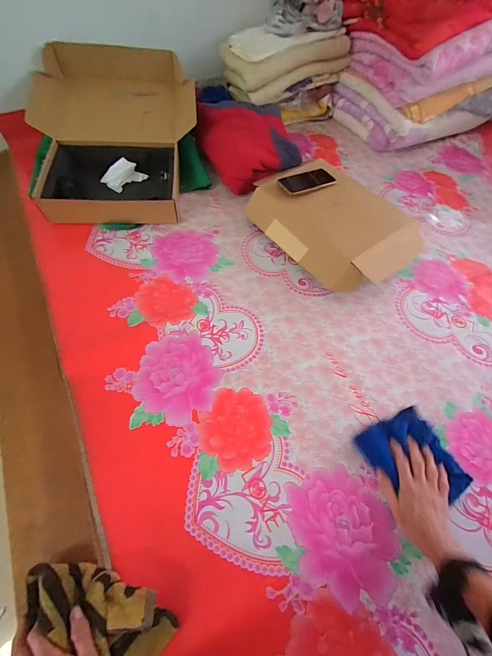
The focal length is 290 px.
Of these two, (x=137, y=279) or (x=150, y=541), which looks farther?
(x=137, y=279)

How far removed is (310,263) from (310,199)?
0.170 m

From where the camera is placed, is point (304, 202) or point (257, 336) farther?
point (304, 202)

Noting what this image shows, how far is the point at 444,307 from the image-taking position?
27.66 inches

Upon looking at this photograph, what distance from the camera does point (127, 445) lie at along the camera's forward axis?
0.530 metres

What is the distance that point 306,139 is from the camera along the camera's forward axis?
3.344 ft

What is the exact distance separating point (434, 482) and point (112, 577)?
528 millimetres

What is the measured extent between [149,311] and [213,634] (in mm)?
570

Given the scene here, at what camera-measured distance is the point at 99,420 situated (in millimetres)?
552

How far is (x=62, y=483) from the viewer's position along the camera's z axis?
47.8cm

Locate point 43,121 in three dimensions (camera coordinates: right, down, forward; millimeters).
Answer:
(-554, -563, 780)

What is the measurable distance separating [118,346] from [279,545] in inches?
19.00

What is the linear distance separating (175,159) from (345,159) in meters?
0.589

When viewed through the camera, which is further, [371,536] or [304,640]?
[371,536]

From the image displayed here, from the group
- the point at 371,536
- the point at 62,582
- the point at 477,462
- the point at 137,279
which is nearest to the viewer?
the point at 62,582

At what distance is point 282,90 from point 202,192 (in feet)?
1.575

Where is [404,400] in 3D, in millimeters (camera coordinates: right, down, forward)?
(322, 148, 582)

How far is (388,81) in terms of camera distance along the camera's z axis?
2.948ft

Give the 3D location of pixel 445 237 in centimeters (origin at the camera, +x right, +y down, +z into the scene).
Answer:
(56.5, -25.6, 81.1)

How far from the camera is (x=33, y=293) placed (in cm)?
66.1

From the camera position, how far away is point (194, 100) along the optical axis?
0.822 metres

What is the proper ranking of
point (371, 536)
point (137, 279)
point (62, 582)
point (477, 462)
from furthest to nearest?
point (137, 279) > point (477, 462) > point (371, 536) > point (62, 582)

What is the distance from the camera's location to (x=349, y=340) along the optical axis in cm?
65.8
